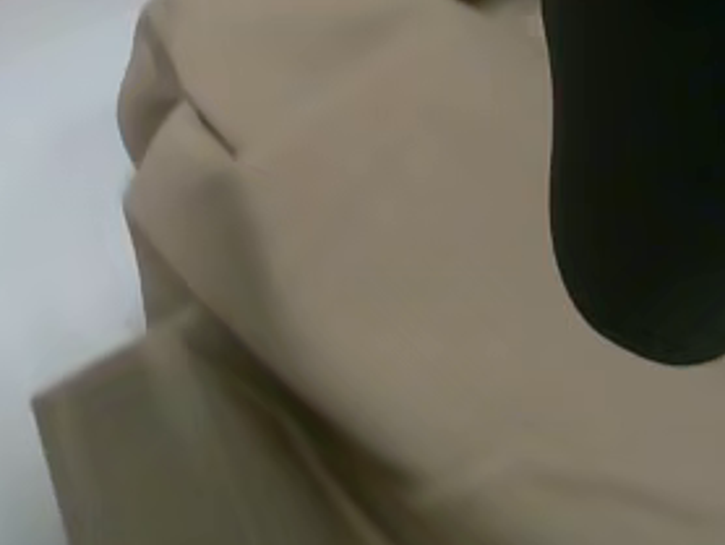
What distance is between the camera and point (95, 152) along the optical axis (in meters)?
0.445

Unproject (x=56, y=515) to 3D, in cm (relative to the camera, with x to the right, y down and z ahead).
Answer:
(-8.0, 6.4, 26.3)

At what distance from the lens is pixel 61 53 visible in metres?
0.572

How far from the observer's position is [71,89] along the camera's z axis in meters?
0.519

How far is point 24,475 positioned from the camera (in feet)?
0.909

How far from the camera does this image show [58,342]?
327 mm

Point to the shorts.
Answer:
[475,358]

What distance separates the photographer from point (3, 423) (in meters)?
0.297

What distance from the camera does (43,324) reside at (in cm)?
33.7

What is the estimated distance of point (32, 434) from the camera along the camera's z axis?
29.2cm
